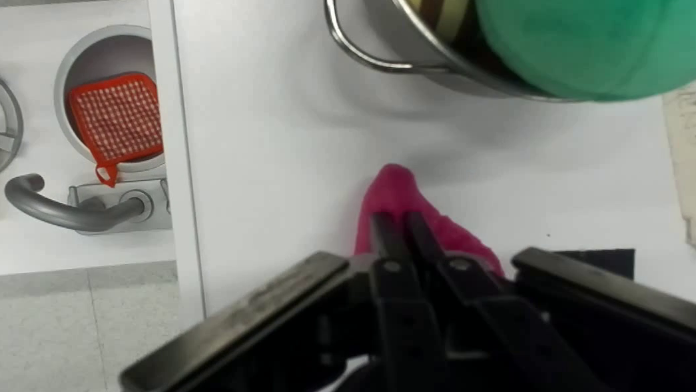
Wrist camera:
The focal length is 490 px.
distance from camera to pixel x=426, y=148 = 20 cm.
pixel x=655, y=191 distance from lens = 21 cm.
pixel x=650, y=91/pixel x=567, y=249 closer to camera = Pixel x=650, y=91.
